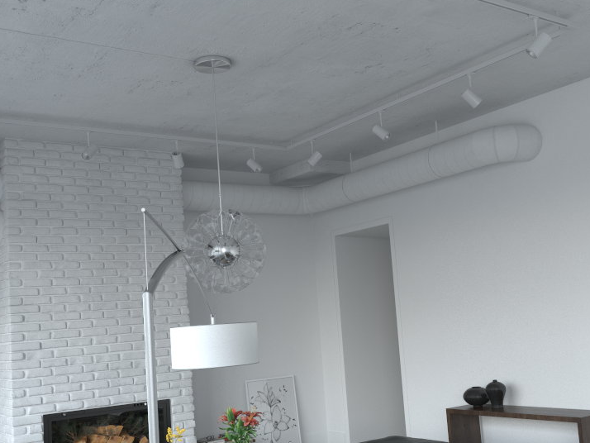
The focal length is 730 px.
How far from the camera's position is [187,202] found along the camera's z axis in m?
7.43

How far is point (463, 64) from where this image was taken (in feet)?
17.5

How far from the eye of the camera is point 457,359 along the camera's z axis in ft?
22.5

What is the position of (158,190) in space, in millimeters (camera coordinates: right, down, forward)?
(-1321, -298, 7122)

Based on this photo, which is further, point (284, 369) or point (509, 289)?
point (284, 369)

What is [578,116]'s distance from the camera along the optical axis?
5.87m

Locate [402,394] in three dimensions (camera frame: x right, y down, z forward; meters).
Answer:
(1.28, 2.07, 8.70)

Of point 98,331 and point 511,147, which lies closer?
point 511,147

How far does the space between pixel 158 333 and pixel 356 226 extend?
8.38ft

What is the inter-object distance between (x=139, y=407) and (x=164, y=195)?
2014 millimetres

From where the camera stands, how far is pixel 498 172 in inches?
257

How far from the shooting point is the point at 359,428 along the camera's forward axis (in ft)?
27.1

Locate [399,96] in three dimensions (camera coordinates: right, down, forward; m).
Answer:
(0.85, -1.02, 5.97)

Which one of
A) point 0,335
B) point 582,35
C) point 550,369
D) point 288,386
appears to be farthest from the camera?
point 288,386

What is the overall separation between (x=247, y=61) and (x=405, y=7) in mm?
1198

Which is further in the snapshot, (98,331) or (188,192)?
(188,192)

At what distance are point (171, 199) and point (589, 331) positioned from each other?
397 cm

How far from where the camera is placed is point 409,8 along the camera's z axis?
4.31m

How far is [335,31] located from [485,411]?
3.39m

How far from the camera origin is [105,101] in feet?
18.4

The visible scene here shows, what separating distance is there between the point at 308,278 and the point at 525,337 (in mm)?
3076

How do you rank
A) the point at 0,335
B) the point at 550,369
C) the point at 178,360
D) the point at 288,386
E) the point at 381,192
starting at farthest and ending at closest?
1. the point at 288,386
2. the point at 381,192
3. the point at 0,335
4. the point at 550,369
5. the point at 178,360

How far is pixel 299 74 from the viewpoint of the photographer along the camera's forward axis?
531cm
